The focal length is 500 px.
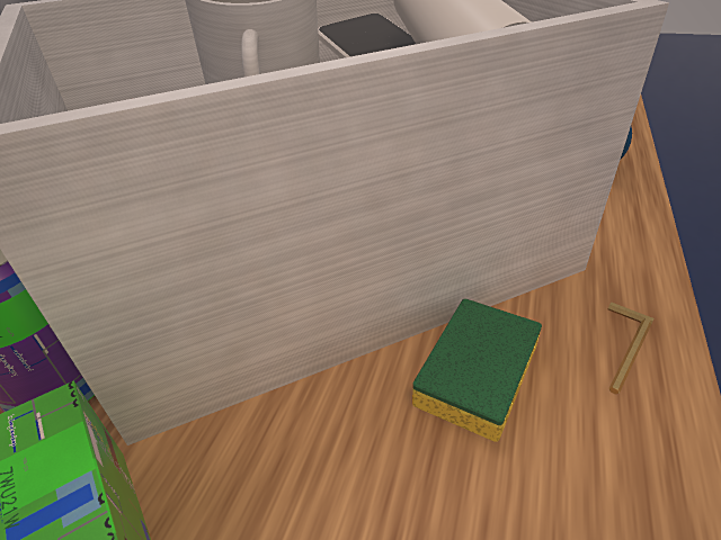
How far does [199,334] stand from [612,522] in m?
0.267

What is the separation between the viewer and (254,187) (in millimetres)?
266

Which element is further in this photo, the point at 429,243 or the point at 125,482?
the point at 429,243

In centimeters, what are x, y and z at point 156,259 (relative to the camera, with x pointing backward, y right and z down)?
(-26.7, -11.0, -0.6)

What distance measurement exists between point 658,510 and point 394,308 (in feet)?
0.665

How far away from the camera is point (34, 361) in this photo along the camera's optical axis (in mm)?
319

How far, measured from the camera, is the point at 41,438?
25.4 centimetres

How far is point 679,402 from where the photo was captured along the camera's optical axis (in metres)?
0.344

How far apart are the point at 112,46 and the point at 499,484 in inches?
18.75

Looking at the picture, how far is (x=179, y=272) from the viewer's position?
0.911 feet

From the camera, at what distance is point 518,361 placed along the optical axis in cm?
34.5

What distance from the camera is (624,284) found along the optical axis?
0.437 meters

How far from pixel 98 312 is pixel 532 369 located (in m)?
0.293

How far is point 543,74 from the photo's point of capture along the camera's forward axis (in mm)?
304

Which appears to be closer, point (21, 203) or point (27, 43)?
point (21, 203)

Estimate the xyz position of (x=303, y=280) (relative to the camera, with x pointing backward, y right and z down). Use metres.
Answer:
(-0.319, -0.037, 0.007)

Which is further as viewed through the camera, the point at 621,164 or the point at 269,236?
the point at 621,164
